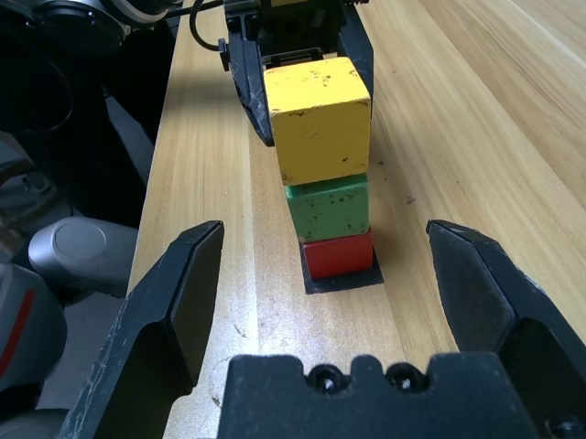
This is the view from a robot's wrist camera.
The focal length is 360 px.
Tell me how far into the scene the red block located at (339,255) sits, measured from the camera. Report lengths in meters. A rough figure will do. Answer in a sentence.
The range from the camera to the red block located at (339,255) is 0.21 meters.
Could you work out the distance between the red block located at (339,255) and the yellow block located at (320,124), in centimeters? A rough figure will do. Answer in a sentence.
The vector from the red block located at (339,255) to the yellow block located at (320,124) has a length of 9 centimeters.
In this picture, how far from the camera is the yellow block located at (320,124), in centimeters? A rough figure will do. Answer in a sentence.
The distance from the camera to the yellow block located at (320,124) is 15 centimeters.
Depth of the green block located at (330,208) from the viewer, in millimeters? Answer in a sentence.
In camera coordinates, the green block located at (330,208) has a depth of 180 millimeters.
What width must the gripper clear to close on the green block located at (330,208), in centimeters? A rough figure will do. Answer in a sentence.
The width of the green block located at (330,208) is 4 centimeters.
